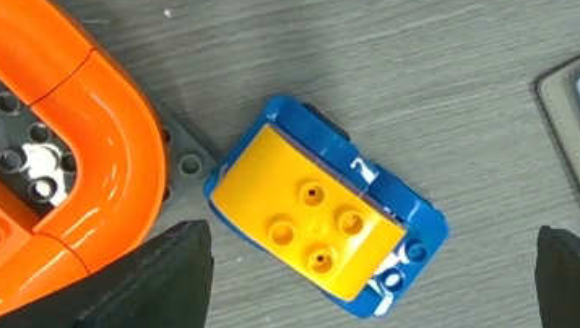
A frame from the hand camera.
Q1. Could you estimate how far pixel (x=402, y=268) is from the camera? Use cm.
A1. 29.3 cm

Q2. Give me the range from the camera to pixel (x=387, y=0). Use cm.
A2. 29.7 cm

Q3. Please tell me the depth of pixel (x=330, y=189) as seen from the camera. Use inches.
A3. 9.2 in

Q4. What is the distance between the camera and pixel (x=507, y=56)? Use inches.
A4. 12.0 in

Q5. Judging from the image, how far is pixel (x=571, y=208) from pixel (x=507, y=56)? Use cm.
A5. 8.0 cm

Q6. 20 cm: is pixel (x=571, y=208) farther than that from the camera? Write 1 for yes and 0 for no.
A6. 1

